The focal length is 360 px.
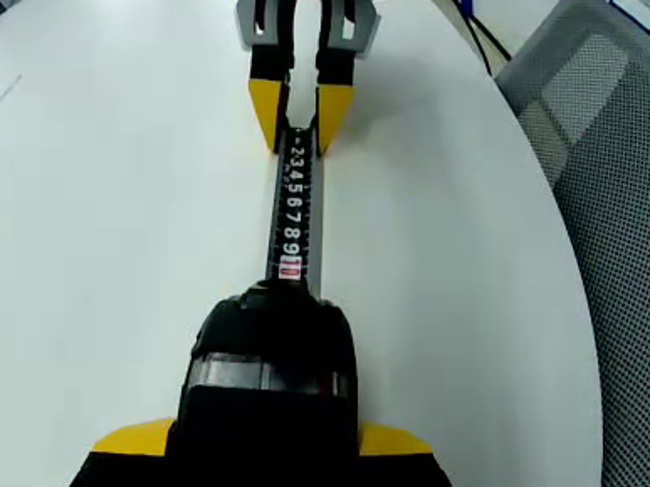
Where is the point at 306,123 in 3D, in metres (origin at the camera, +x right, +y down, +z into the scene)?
(-0.012, -0.088, 0.250)

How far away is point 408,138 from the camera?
253 millimetres

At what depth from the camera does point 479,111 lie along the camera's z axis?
0.286 m

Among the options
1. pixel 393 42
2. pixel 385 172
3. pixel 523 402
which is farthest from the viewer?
pixel 393 42

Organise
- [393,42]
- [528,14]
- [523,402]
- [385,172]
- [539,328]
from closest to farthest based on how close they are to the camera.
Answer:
[523,402] < [539,328] < [385,172] < [393,42] < [528,14]

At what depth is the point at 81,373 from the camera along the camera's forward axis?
0.142 m

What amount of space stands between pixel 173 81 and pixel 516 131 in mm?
313

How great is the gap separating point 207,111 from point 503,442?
0.297 m

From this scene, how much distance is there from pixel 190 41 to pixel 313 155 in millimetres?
237

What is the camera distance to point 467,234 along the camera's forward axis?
21.2cm

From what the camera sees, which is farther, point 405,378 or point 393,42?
point 393,42

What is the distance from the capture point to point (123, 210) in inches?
7.78

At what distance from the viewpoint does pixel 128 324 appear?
0.525 ft

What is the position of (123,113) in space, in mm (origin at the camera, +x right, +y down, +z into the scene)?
(-166, -114, 251)

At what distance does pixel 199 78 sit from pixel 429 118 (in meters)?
0.202

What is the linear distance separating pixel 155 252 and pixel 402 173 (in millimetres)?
164

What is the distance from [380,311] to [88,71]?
1.261ft

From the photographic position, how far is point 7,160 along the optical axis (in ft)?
0.720

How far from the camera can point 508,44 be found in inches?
82.29

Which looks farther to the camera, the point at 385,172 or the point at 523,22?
the point at 523,22

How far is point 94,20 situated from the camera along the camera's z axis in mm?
390

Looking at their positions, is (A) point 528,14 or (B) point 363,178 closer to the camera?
(B) point 363,178

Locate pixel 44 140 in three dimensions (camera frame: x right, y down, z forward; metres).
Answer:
(-0.244, -0.098, 0.233)
